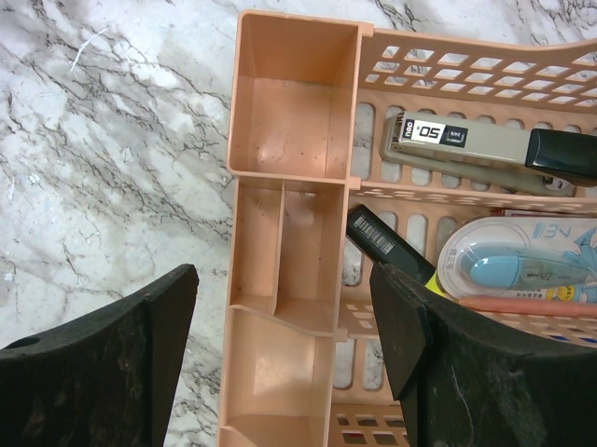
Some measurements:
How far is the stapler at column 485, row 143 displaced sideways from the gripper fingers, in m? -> right by 0.128 metres
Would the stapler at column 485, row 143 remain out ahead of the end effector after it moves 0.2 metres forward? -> no
